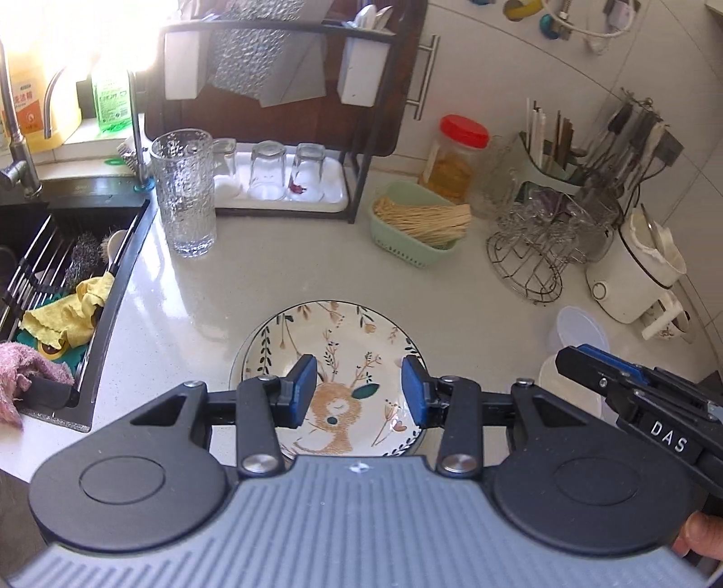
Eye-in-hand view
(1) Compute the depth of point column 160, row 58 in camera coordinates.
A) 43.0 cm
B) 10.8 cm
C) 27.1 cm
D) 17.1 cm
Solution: C
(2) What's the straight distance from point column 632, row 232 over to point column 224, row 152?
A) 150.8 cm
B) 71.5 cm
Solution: B
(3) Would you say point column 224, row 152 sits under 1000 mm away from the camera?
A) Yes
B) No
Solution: A
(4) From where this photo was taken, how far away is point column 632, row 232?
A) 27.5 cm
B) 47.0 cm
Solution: B
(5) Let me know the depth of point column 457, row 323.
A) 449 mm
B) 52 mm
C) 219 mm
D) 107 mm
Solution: A
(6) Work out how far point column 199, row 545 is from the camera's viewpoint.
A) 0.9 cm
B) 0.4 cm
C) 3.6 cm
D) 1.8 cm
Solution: C
